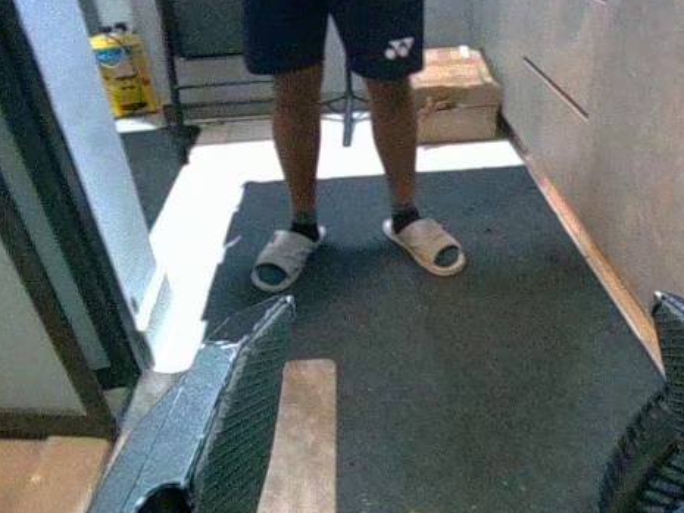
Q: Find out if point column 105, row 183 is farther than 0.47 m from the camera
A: Yes
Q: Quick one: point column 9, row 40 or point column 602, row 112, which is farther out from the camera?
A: I'd go with point column 602, row 112.
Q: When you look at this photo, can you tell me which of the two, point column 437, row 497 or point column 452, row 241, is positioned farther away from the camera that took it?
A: I think point column 452, row 241.
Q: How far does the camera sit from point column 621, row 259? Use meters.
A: 1.190 m.
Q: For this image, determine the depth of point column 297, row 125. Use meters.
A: Approximately 1.257 m.
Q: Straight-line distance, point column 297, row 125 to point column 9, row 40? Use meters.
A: Close to 0.552 m.
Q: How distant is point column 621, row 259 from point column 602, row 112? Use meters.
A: Around 0.311 m.
